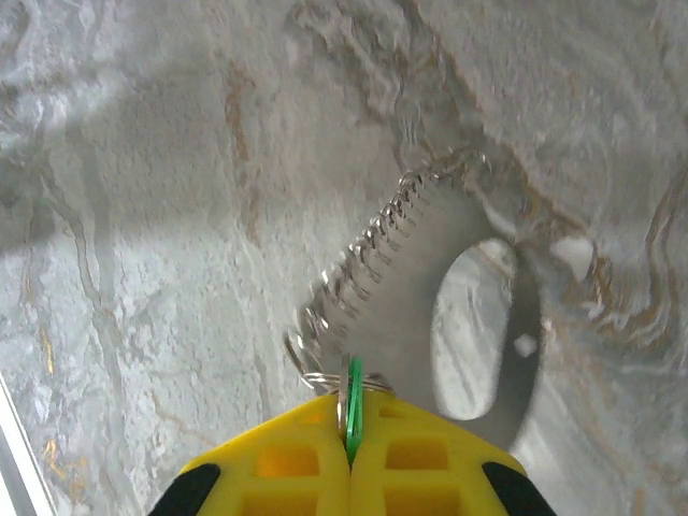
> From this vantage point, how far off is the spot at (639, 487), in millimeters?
178
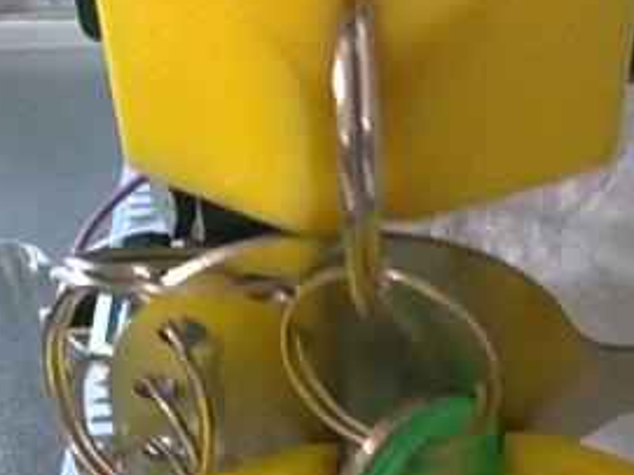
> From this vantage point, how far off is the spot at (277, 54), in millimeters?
63
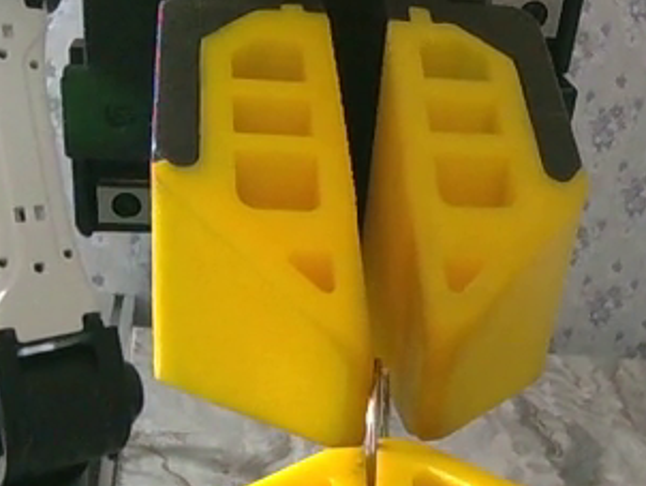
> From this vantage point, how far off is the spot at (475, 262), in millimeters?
101
